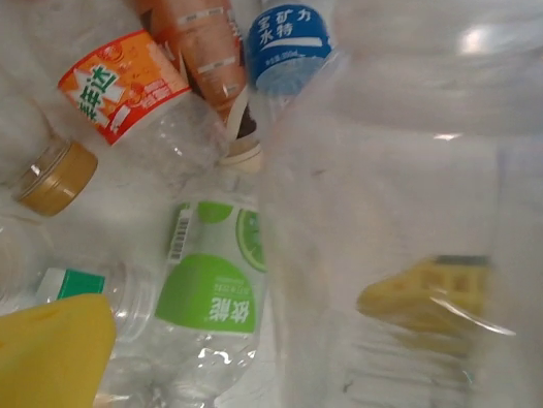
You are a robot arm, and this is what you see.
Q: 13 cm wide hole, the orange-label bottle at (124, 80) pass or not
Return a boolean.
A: True
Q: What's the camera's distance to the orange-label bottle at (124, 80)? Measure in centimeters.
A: 21.0
